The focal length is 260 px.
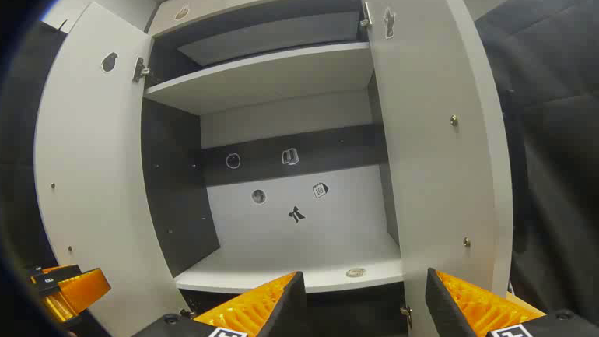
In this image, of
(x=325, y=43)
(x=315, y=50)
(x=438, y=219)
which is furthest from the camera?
(x=325, y=43)

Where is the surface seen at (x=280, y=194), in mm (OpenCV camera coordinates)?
(-53, 77, 668)

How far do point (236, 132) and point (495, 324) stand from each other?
2.308 feet

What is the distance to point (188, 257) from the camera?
51.5cm

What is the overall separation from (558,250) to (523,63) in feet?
2.845

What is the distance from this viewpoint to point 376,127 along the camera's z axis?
607mm

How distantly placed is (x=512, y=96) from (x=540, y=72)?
19.6 cm

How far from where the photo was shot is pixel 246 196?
26.88 inches

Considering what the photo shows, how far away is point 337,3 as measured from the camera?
0.434 meters

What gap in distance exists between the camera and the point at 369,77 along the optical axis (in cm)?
55.0

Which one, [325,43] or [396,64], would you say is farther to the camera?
[325,43]

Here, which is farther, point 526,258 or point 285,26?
point 526,258

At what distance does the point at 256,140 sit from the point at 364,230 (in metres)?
0.404

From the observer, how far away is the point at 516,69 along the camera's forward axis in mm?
646

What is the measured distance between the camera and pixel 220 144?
69.4cm

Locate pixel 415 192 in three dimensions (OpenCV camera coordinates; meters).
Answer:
(0.111, 0.027, 0.222)

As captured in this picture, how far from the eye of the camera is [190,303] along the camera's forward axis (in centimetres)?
42.7
